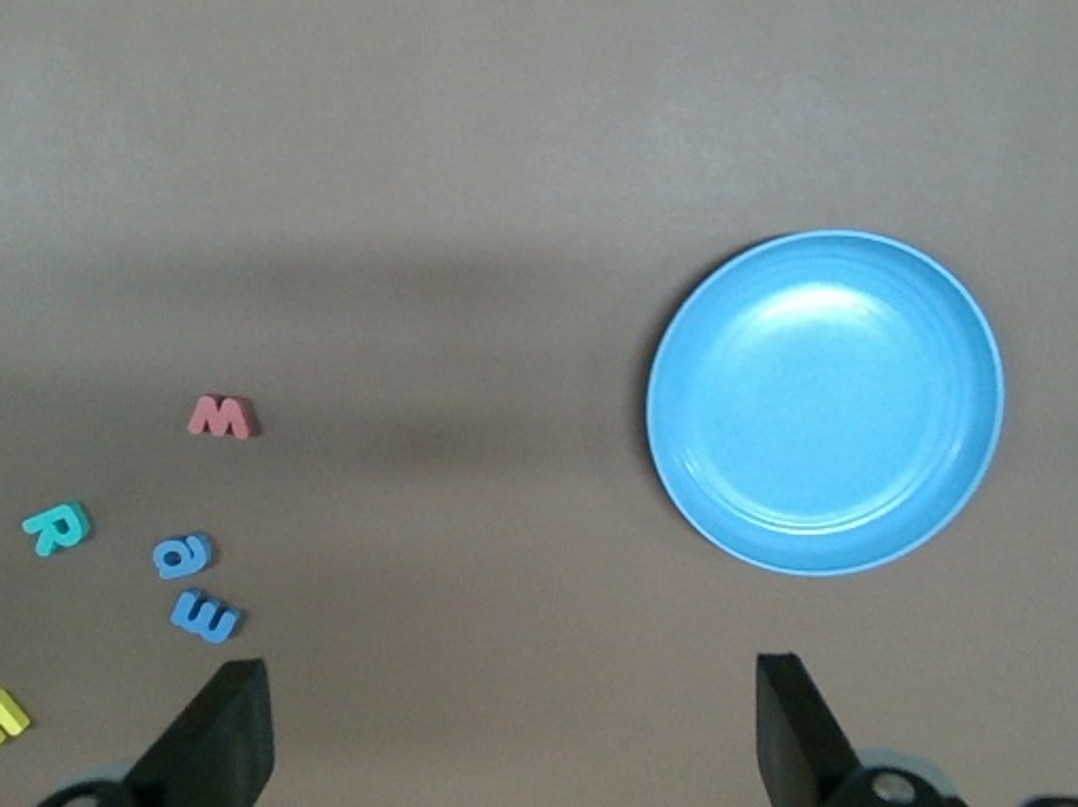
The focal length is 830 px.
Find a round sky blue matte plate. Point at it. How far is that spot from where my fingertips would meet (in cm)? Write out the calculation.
Where the fingertips would meet: at (515, 667), depth ≈ 16.4 cm
Round sky blue matte plate: at (827, 405), depth ≈ 48.2 cm
Forward = object depth − fingertip depth = 48.2 − 16.4 = 31.8 cm
Right of the fingertips ≈ 16.2 cm
Down from the fingertips ≈ -3.7 cm
Distance = √(forward² + right² + down²) = √(31.8² + 16.2² + (-3.7)²) = 35.9 cm
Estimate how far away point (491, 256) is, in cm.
47.4
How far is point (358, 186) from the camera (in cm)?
46.7
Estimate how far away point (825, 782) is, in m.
0.113
